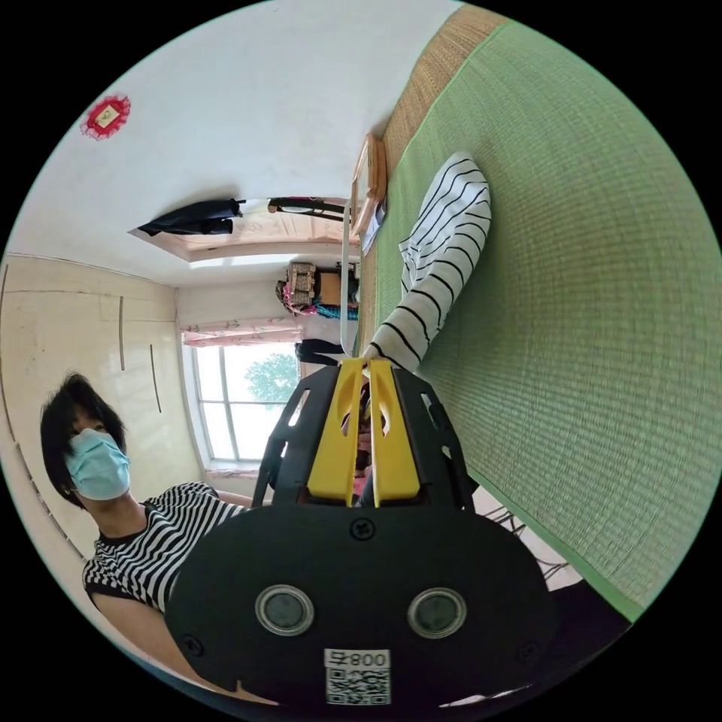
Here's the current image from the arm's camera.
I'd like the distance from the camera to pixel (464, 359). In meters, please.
0.31 m, roughly.
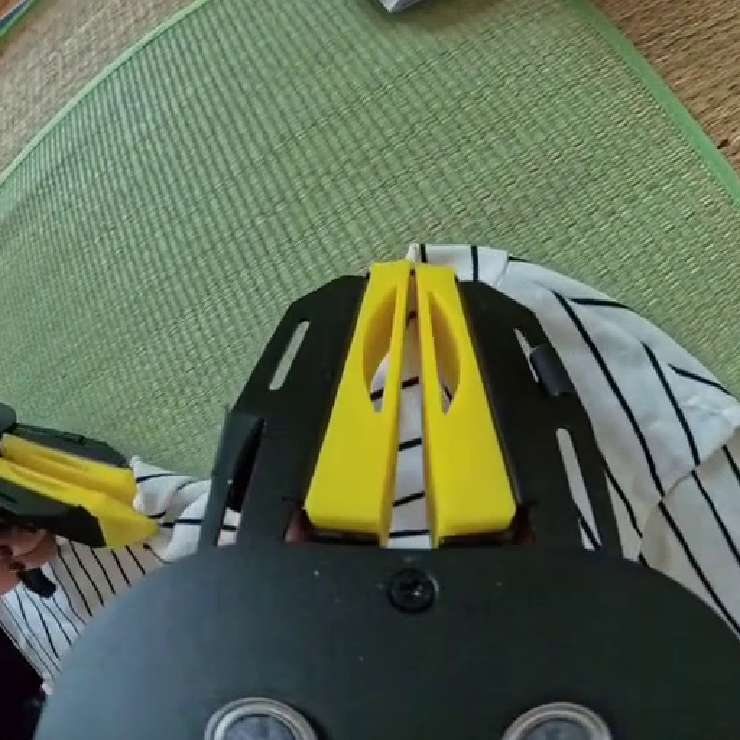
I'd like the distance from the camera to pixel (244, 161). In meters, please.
0.26 m, roughly.
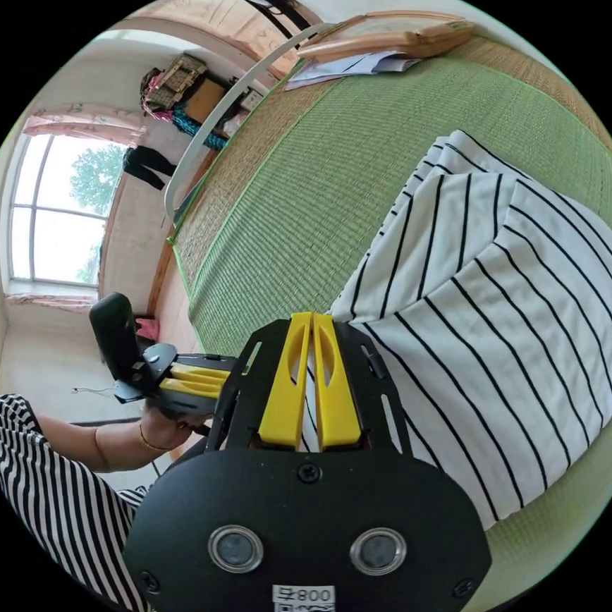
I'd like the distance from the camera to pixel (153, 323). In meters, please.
2.48 m, roughly.
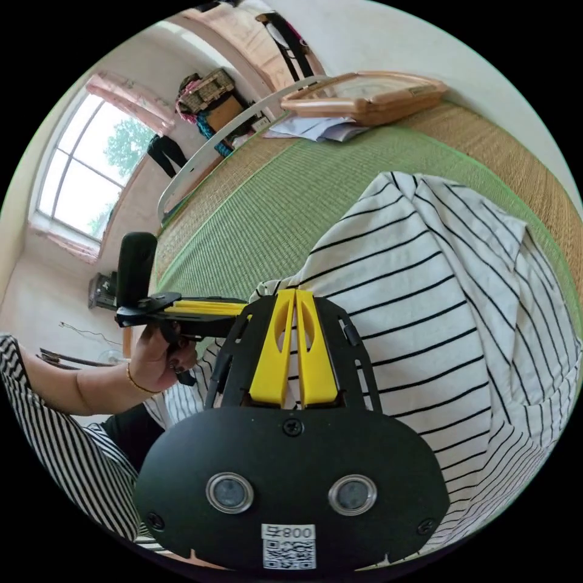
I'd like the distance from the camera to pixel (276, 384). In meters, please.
0.06 m, roughly.
